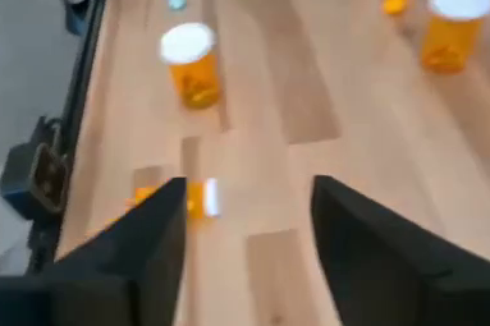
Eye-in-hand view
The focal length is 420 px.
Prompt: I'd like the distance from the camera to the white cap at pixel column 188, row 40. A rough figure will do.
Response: 14 in

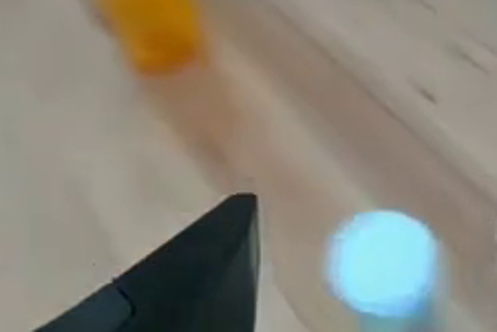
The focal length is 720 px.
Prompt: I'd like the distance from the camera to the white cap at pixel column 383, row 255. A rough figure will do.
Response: 7 in

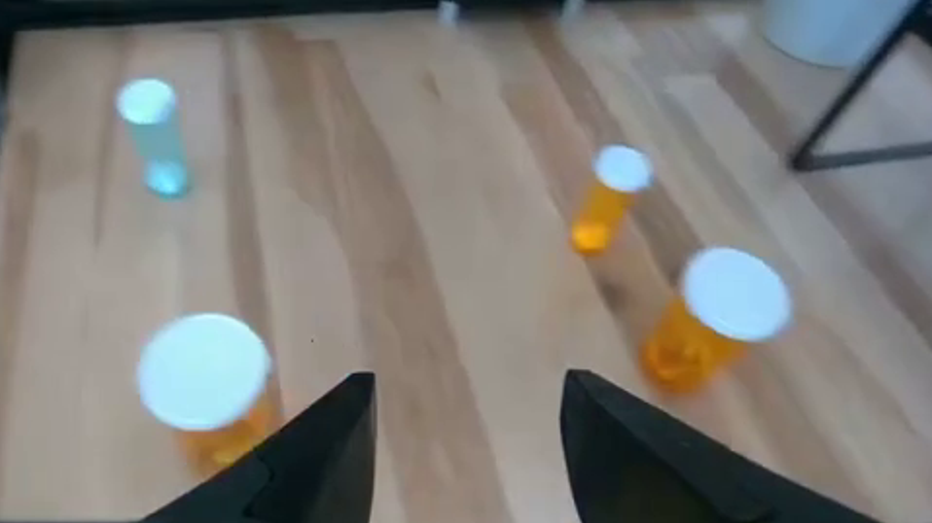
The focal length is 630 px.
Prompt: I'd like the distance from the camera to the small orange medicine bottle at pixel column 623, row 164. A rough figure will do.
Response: 13 in

